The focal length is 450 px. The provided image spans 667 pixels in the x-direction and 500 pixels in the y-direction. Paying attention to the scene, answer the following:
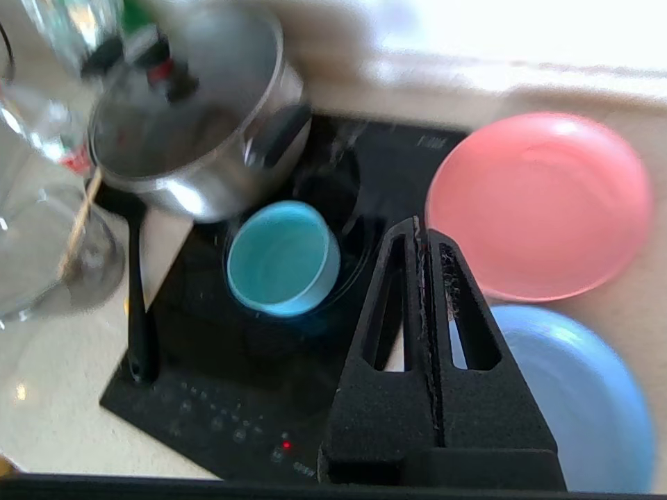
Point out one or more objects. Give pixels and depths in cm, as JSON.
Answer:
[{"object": "hob", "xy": [218, 375], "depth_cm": 49.0}]

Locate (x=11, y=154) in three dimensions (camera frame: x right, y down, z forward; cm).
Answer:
(-51.9, -15.5, 77.1)

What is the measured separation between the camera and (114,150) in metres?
0.496

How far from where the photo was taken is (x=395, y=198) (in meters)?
0.485

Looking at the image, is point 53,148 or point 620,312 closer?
point 620,312

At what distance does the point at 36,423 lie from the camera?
21.47 inches

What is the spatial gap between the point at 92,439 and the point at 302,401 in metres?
0.250

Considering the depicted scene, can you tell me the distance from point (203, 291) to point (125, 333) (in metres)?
0.113

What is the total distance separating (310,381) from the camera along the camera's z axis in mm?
449

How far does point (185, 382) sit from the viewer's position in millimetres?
500

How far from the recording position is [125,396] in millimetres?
517

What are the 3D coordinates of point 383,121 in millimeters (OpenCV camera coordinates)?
(61, -152, 529)

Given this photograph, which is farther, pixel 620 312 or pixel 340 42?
pixel 340 42

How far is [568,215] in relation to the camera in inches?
16.03

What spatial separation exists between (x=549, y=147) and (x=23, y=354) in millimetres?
678

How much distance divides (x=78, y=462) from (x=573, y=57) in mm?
660

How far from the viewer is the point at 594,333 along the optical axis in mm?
361

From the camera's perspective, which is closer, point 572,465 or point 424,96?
point 572,465
